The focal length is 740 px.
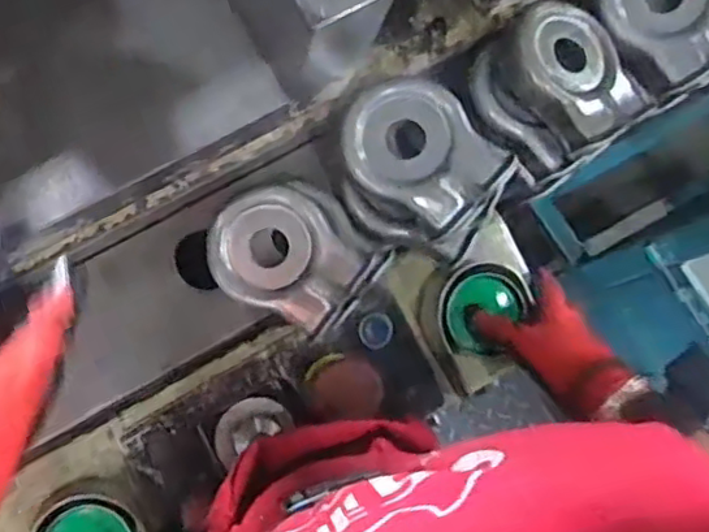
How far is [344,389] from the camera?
615 mm

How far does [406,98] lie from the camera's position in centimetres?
59.1

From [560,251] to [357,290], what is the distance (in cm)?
64.2

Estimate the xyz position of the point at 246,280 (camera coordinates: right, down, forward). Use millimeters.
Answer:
(-87, 11, 585)

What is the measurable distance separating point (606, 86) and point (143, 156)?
0.39 metres

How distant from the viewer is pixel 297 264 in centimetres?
58.6

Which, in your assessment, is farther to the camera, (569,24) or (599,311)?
(599,311)

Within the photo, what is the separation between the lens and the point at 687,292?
950 millimetres

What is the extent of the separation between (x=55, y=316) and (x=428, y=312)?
390 millimetres

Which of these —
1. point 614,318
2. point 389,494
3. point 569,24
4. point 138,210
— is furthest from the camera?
point 614,318

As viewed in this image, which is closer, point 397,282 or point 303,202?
point 303,202

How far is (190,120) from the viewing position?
19.50 inches

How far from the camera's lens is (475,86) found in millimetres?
643

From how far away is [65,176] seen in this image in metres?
0.48

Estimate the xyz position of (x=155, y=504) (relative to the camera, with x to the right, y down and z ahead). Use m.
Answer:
(-0.160, 0.190, 0.583)

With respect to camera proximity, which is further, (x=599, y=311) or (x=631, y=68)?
(x=599, y=311)

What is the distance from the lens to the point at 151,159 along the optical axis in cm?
49.3

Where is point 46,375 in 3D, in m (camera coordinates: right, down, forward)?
(-0.137, 0.049, 0.314)

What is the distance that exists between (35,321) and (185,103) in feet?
0.74

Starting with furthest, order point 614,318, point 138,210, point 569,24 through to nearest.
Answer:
point 614,318 > point 569,24 > point 138,210

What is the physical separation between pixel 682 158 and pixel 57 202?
1.92m

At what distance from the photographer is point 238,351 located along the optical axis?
0.61 metres

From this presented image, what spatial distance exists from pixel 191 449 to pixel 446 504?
0.33 meters
